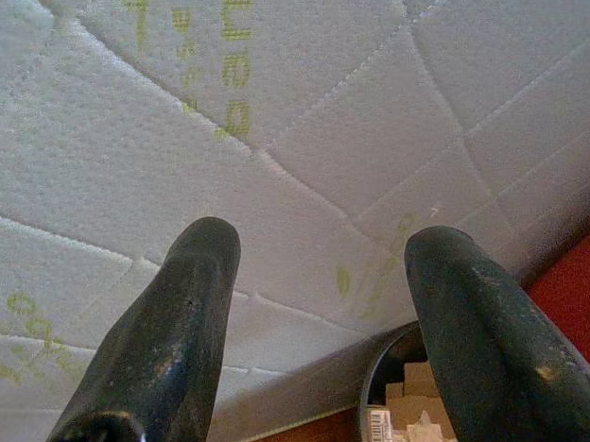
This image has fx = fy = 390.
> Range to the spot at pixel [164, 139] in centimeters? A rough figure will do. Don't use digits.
twenty centimetres
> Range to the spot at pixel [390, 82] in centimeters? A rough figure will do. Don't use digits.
twenty-two centimetres
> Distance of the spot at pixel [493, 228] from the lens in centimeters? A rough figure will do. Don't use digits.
forty centimetres
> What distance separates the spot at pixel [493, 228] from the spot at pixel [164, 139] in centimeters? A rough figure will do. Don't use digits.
thirty-four centimetres
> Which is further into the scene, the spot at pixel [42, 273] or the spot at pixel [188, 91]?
the spot at pixel [42, 273]
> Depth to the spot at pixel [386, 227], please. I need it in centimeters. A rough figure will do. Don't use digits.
thirty-three centimetres
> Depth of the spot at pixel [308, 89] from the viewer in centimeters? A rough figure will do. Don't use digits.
twenty centimetres
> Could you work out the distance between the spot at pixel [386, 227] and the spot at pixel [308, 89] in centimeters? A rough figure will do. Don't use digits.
sixteen centimetres
